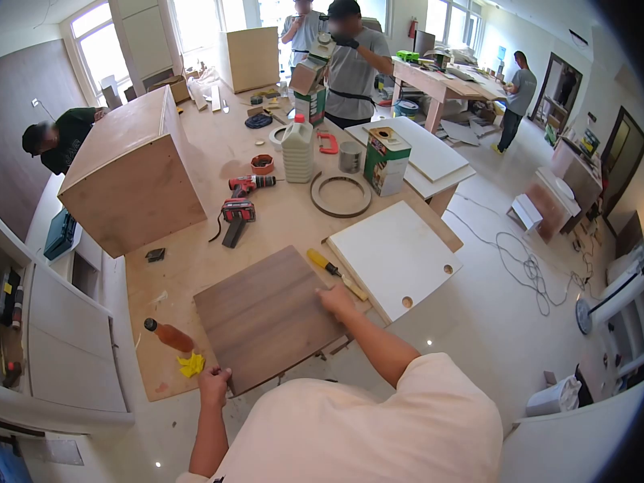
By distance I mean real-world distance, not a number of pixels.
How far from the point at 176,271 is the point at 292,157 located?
59.6 cm

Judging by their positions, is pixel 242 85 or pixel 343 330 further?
pixel 242 85

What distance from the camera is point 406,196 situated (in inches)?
38.00

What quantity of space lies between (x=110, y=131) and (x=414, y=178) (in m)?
1.34

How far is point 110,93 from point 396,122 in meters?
3.44

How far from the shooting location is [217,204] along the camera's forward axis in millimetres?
927

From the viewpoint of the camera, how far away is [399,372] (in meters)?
0.42

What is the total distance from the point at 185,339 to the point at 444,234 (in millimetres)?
921

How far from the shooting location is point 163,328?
0.49 meters

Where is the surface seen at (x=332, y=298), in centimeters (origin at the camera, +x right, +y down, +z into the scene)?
(2.6, 13.5, 58.4)

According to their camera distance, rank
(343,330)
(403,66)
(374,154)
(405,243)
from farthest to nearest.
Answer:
(403,66) → (374,154) → (405,243) → (343,330)

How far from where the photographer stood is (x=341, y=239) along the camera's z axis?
2.690 feet

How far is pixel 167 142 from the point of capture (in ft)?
1.92

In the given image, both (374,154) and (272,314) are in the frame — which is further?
(374,154)

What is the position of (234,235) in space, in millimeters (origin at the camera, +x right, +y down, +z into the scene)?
(-299, -21, 810)

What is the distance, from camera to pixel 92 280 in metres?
1.33

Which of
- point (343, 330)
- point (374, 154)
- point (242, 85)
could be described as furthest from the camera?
point (242, 85)

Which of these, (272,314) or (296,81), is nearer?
(272,314)

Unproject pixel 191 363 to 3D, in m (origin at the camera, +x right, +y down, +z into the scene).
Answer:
(-0.361, 0.348, 0.571)

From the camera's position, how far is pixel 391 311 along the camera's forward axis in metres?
0.69

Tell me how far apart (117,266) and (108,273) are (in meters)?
0.13

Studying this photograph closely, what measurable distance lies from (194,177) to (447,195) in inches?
55.87

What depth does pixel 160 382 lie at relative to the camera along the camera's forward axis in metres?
0.53
